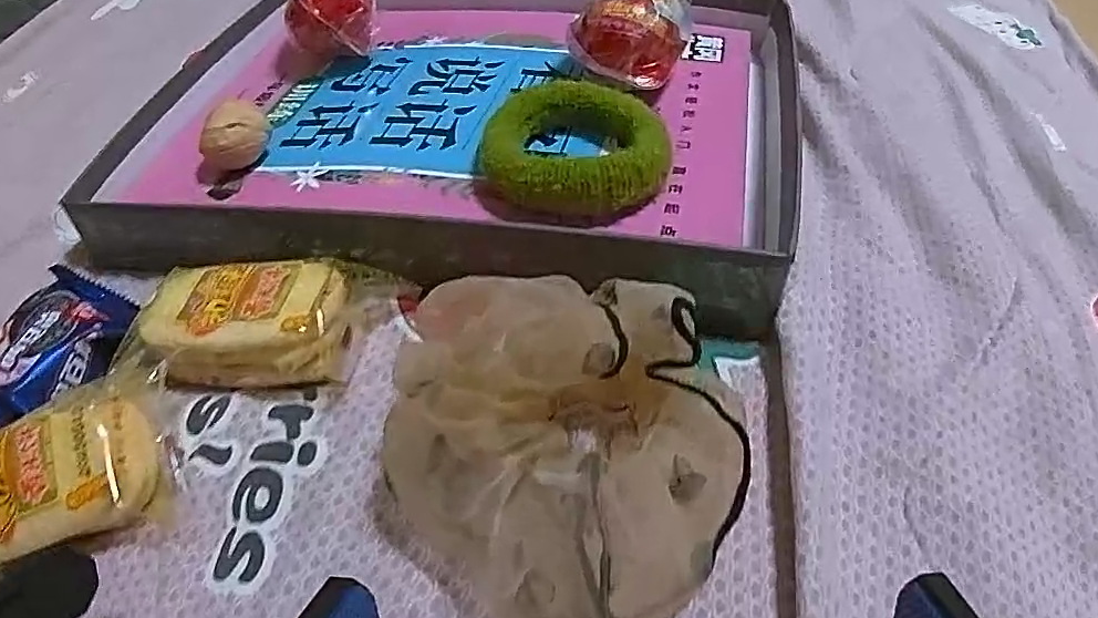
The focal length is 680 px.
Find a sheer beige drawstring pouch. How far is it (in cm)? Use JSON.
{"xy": [566, 461], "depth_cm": 14.6}
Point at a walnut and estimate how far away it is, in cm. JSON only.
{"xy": [236, 131], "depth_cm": 24.1}
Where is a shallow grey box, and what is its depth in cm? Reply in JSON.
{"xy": [427, 256], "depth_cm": 20.8}
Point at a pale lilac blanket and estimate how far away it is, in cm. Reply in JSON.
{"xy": [925, 306], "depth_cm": 22.1}
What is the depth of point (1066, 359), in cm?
20.8
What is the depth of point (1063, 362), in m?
0.206
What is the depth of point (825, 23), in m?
0.350
